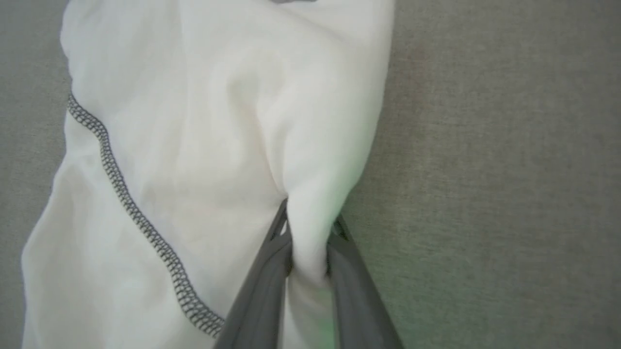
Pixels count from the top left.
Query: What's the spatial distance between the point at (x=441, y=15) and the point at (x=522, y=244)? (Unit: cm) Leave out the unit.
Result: 13.1
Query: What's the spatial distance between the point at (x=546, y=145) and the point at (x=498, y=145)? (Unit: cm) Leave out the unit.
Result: 2.3
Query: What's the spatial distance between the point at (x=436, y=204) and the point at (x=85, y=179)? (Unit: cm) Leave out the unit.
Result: 18.0
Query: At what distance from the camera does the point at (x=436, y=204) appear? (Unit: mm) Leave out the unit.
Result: 110
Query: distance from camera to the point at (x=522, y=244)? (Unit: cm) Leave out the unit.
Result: 10.1
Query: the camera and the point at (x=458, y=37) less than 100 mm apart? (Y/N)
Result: N
